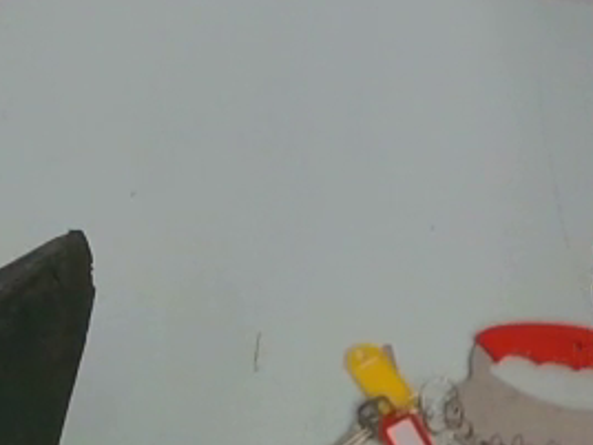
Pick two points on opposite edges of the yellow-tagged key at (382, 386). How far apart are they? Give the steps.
True span ≈ 4.0 cm
Endpoints: (359, 346), (396, 409)
Span in the image = √((396 − 359)² + (409 − 346)²) = 73 px
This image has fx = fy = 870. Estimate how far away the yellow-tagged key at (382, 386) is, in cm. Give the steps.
Distance = focal length × true span / span in the image = 870 × 4.0 / 73 = 47.7 cm
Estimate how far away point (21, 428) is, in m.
0.118
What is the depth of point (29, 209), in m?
0.518
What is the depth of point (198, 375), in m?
0.459
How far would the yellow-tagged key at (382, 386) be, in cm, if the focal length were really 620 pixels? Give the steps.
Distance = focal length × true span / span in the image = 620 × 4.0 / 73 = 34.0 cm
